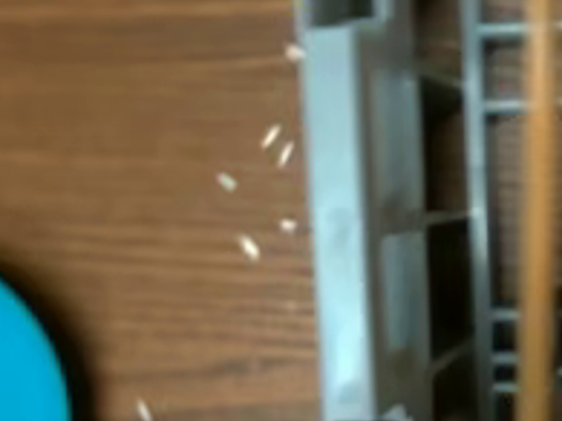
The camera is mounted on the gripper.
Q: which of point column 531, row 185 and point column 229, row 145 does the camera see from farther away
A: Point column 229, row 145.
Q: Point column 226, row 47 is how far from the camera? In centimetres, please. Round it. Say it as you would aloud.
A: Twenty-seven centimetres.
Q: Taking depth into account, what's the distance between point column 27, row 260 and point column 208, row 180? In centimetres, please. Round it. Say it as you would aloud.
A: Six centimetres.
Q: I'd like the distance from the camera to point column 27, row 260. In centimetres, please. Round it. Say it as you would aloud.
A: Thirty centimetres.
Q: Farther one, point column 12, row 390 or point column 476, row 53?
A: Point column 12, row 390.
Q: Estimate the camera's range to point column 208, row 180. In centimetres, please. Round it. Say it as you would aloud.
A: Twenty-eight centimetres.
